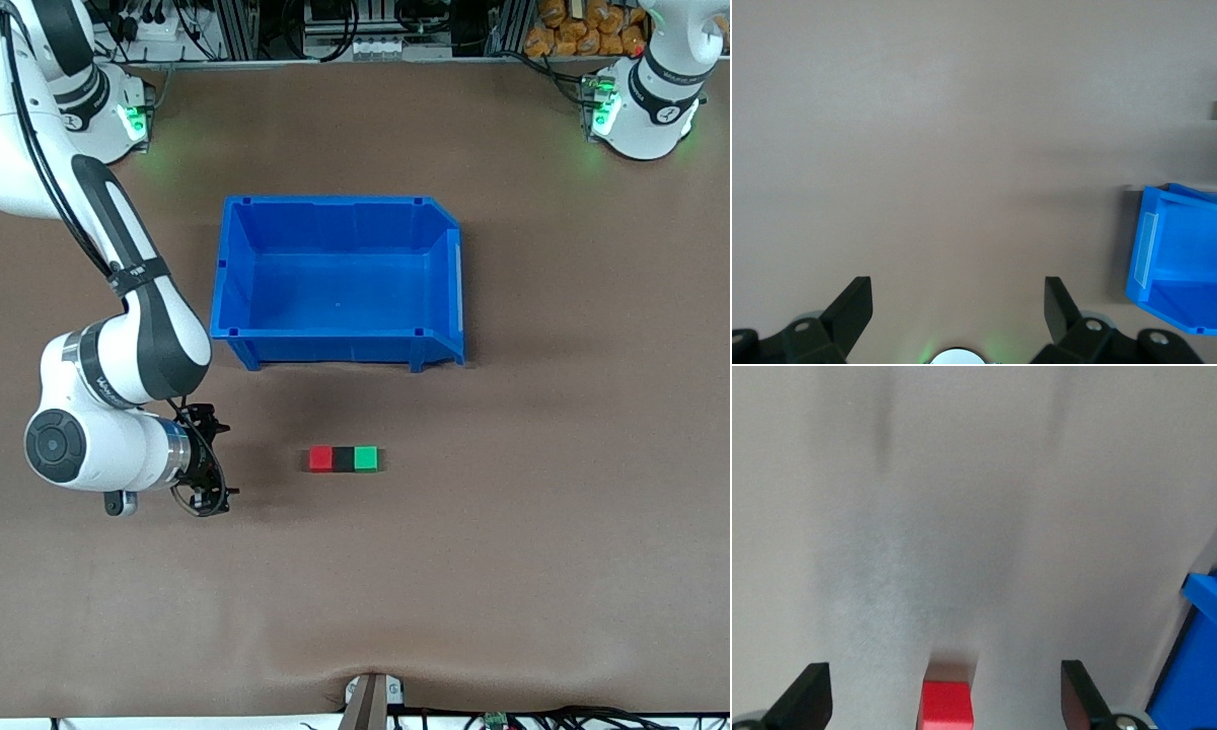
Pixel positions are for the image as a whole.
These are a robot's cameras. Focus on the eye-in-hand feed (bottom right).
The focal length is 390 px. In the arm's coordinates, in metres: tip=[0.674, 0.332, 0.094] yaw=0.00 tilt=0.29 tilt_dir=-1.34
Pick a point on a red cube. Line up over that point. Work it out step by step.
Red cube: pixel (947, 717)
Where the gripper would land: (942, 558)
Offset right in the picture ≈ -0.001 m
Offset up in the picture ≈ -0.104 m
Picture right, in the arm's axes = (cos(yaw), sin(yaw)) = (cos(0.00), sin(0.00)) = (1.000, 0.000)
Picture up, in the arm's axes = (-sin(yaw), cos(yaw)) = (0.000, 1.000)
Move = offset right × picture right + offset up × picture up = -0.001 × (1.000, 0.000) + (-0.104) × (0.000, 1.000) = (-0.001, -0.104) m
Target = tip + move = (0.674, 0.332) + (-0.001, -0.104) = (0.673, 0.228) m
Distance to move = √((-0.001)² + (-0.104)²) = 0.104 m
Lined up before moving (within 0.02 m)? 0.104 ≥ 0.02, so no
